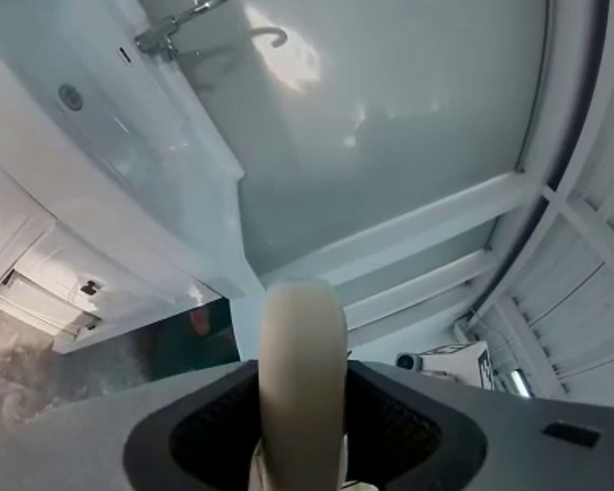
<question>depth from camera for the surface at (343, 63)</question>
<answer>Approx. 730 mm.</answer>
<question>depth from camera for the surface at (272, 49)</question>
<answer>Approx. 646 mm.</answer>
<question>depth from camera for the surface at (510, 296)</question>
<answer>Approx. 2331 mm.</answer>
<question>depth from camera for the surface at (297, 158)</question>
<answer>Approx. 984 mm.</answer>
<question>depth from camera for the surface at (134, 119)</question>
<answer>Approx. 475 mm.</answer>
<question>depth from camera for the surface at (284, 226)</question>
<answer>Approx. 1272 mm.</answer>
